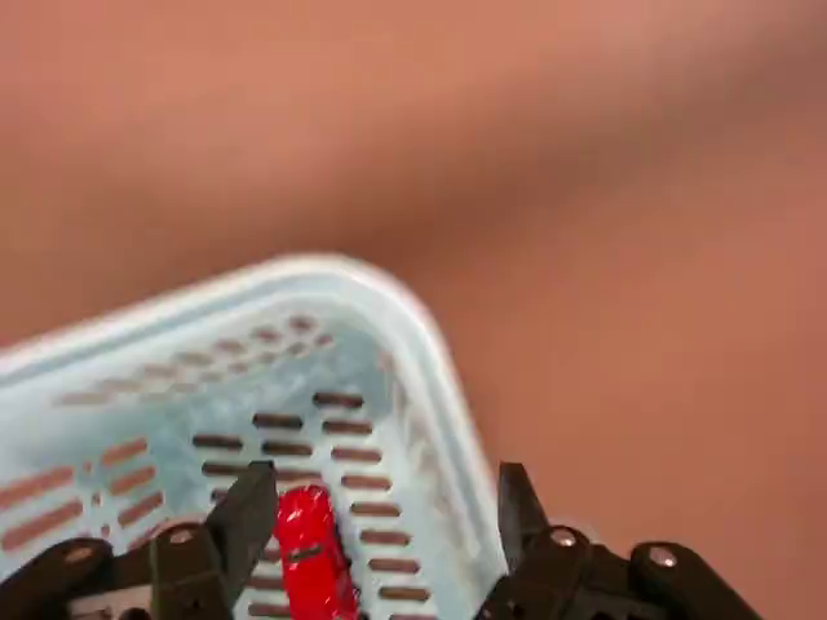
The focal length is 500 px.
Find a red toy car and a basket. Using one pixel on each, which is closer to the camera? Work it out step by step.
Red toy car: pixel (319, 588), depth ≈ 33.8 cm
Basket: pixel (308, 364), depth ≈ 37.5 cm
Compare the depths: 33.8 < 37.5
Closer to the camera: red toy car
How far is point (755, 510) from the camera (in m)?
0.39
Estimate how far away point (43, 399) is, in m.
0.22
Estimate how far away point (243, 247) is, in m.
0.38
